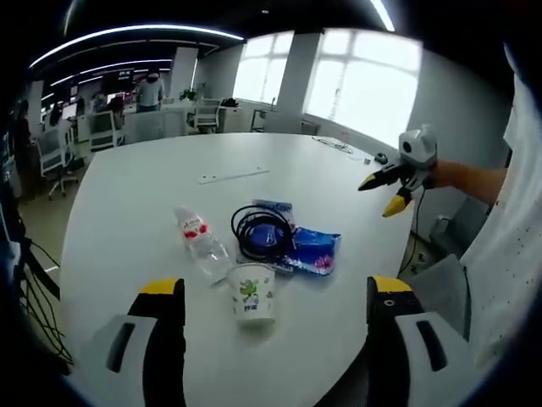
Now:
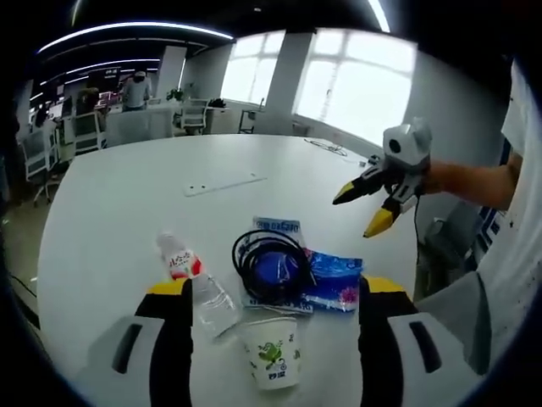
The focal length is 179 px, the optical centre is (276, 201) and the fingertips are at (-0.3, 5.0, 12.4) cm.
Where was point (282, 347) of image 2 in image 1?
[257, 285]
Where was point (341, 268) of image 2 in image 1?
[321, 240]
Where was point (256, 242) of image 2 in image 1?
[251, 215]
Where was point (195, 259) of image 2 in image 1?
[203, 224]
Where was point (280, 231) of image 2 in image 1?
[273, 209]
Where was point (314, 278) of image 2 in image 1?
[295, 244]
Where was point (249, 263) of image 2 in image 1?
[245, 231]
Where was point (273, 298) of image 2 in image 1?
[260, 257]
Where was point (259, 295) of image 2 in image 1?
[250, 254]
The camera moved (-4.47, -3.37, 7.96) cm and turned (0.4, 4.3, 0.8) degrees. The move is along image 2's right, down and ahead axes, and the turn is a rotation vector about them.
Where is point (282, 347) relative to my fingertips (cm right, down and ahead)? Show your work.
In image 1: (257, 285)
Lens distortion: too large to triangulate
Depth by eye ≈ 13.5 cm
Right of the camera ≈ 0.6 cm
Down from the camera ≈ 14.5 cm
Offset = (right, down, depth) - fingertips = (0.6, 14.5, 13.5) - (-0.3, 5.0, 12.4) = (0.9, 9.5, 1.1) cm
Between the fingers? no
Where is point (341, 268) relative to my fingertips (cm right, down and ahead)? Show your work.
In image 1: (321, 240)
Lens distortion: too large to triangulate
Depth by eye ≈ 28.3 cm
Right of the camera ≈ 11.5 cm
Down from the camera ≈ 11.6 cm
Offset = (right, down, depth) - fingertips = (11.5, 11.6, 28.3) - (-0.3, 5.0, 12.4) = (11.8, 6.6, 15.9) cm
Between the fingers? no
